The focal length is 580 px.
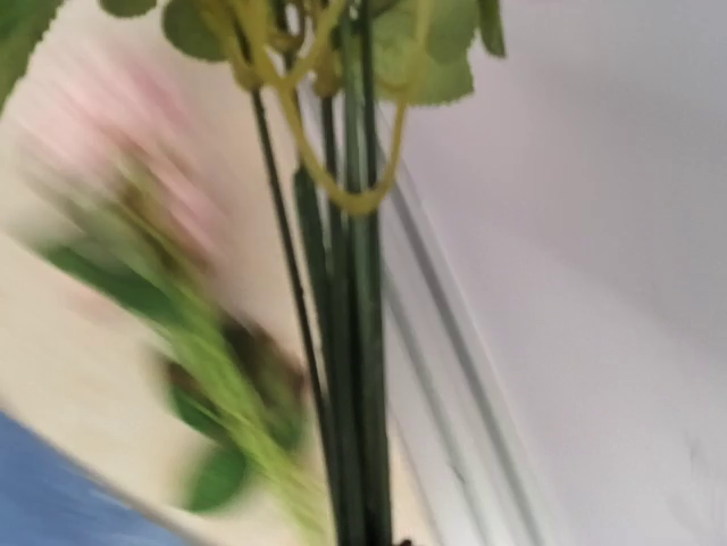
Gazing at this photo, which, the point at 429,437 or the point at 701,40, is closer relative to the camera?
the point at 701,40

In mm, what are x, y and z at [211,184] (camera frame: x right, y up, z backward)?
(-74, 45, -288)

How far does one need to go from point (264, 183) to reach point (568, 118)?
15.5 cm

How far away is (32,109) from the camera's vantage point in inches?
10.85

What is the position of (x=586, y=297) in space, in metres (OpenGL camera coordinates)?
(0.097, -0.010, -0.235)

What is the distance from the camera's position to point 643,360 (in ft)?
0.694

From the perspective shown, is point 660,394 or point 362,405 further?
point 660,394

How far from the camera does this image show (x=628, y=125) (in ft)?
0.599

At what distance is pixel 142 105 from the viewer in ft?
0.950

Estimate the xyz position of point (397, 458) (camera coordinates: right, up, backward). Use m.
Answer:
(0.019, -0.091, -0.277)

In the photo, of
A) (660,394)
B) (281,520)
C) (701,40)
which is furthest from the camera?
(281,520)

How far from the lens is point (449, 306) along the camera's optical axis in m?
0.313

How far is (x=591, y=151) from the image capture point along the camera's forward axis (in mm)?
205

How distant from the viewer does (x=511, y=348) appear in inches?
11.88

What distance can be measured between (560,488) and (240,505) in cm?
16.9

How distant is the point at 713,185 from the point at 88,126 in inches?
11.06

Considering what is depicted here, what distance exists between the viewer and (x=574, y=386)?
262mm

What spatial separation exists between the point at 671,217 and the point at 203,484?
22.1 cm

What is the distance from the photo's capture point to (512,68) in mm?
231

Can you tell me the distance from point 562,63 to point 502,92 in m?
0.043

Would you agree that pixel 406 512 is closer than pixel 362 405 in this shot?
No

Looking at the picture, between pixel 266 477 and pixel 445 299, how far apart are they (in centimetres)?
13.3

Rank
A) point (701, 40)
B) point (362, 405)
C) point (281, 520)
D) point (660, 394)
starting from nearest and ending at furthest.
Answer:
point (362, 405), point (701, 40), point (660, 394), point (281, 520)
